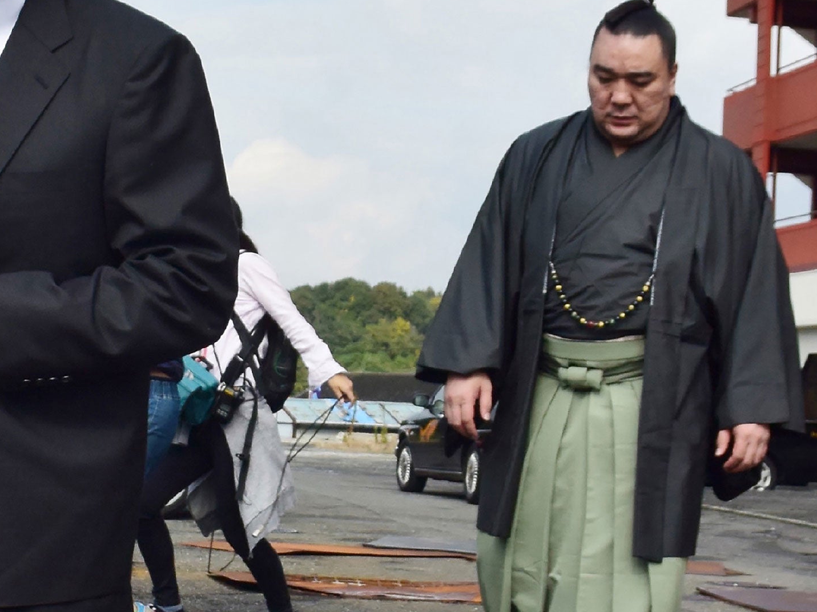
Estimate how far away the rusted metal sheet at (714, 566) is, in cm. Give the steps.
Opposite edges: (686, 569), (743, 572)
Actual size ≈ 35.4 cm
Apparent size = √((743 - 686)² + (572 - 569)²) = 57 px
Focal length ≈ 1680 px
Distance from the camera = focal length × actual size / apparent size = 1680 × 35.4 / 57 = 1043.4 cm
